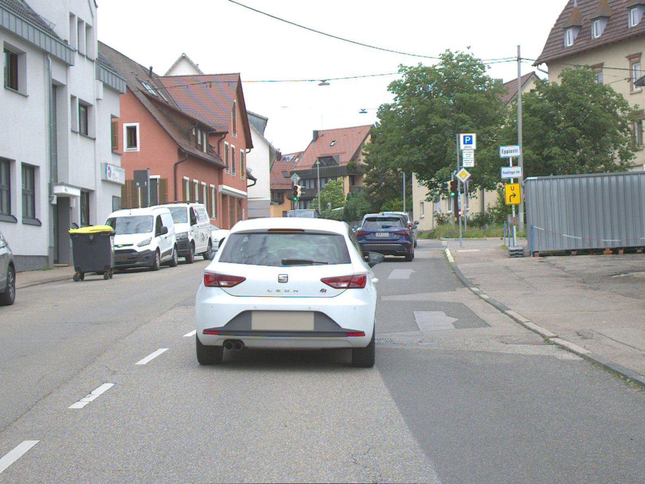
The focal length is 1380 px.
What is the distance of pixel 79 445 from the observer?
8.99 metres

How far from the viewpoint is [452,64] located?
79.9m

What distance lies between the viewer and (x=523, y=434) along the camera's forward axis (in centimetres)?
965

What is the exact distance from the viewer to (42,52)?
136 ft

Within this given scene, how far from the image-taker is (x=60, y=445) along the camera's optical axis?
29.6 feet

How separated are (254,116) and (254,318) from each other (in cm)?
6788

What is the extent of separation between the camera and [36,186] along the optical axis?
41162 mm

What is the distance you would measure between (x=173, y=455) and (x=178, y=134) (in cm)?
5623

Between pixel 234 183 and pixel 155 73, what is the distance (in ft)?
23.3

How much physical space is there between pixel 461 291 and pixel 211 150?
4198 cm

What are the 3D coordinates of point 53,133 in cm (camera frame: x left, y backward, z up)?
(825, -4221, 331)

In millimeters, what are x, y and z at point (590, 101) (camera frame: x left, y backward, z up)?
(-13225, -68259, 6869)

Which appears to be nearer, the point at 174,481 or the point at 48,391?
the point at 174,481

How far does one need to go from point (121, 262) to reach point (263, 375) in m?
21.9

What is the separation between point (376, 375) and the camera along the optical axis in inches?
509

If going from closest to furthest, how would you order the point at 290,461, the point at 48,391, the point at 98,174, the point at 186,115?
1. the point at 290,461
2. the point at 48,391
3. the point at 98,174
4. the point at 186,115

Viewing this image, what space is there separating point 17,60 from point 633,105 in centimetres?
3866

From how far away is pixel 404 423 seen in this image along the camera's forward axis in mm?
10035

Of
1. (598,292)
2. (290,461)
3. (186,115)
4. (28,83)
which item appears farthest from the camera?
(186,115)

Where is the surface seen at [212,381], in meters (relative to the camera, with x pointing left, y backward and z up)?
(0.99, -12.35, -1.24)

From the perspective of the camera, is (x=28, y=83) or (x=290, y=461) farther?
(x=28, y=83)

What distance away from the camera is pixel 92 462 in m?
8.40

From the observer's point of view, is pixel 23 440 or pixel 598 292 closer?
pixel 23 440
